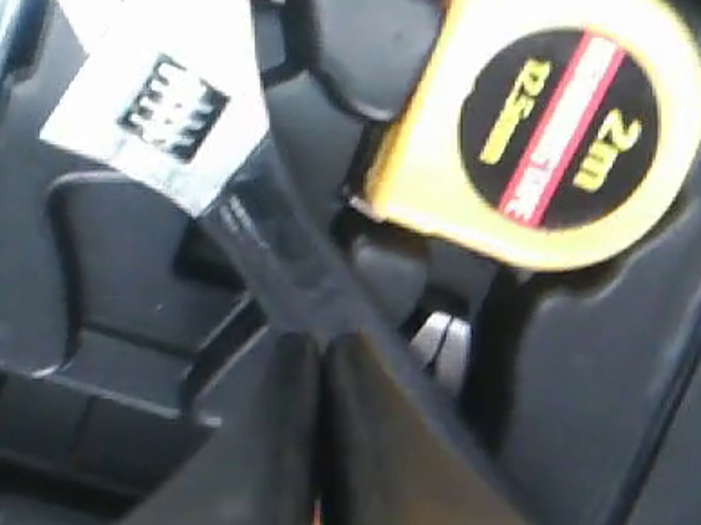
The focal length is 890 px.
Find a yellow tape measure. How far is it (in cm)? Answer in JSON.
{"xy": [542, 147], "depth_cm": 18.2}
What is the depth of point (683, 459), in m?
0.20
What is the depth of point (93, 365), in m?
0.19
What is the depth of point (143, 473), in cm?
20.0
